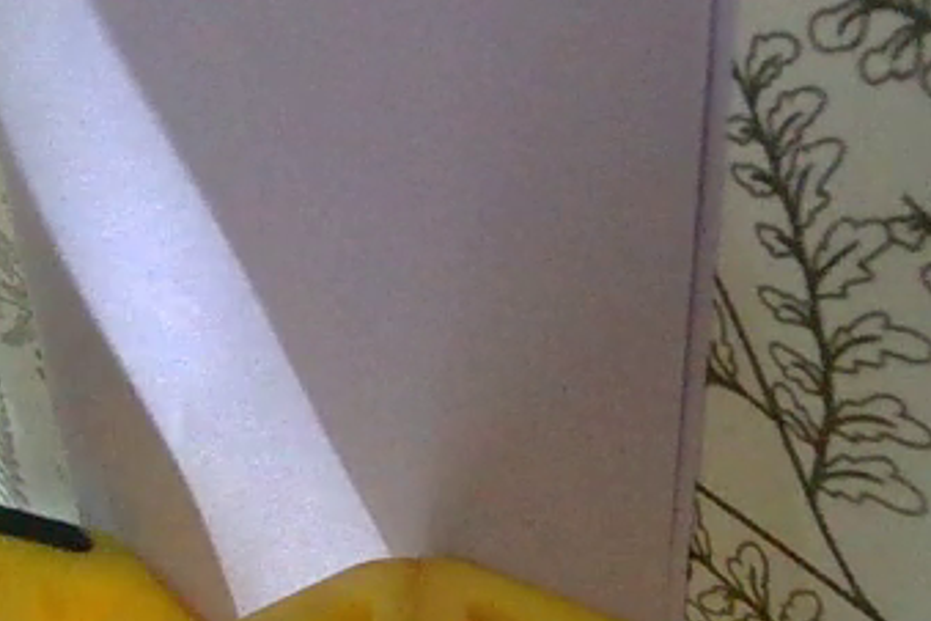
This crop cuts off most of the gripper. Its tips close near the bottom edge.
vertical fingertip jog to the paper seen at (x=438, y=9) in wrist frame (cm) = up: 5.3
